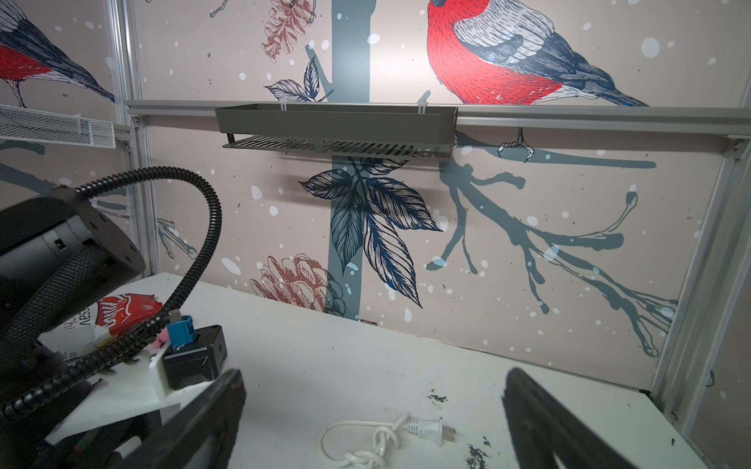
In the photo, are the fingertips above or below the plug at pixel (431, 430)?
Above.
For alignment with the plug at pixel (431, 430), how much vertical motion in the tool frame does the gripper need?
268mm down.
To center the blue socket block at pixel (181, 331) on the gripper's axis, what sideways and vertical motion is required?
142mm to the left, then 64mm down.
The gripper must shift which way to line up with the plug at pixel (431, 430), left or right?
Right.
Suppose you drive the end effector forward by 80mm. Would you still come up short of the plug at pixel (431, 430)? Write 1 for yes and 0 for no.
1
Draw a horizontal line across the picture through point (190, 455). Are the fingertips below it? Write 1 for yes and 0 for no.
0.
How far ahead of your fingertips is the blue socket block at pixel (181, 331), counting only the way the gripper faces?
Approximately 83mm.
